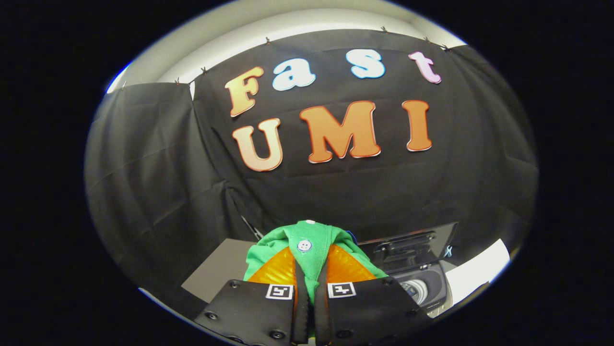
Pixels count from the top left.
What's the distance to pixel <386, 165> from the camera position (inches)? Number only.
31.5
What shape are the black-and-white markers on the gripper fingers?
Square
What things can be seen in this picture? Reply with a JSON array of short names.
["black curtain", "colourful letters", "green cloth", "gripper fingers", "square black-and-white markers", "black case", "white wall"]
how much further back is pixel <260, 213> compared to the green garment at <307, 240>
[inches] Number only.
40.7
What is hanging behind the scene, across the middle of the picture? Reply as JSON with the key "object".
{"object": "black curtain"}
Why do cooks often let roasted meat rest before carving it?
Resting helps the meat keep more of its juices when it is cut.
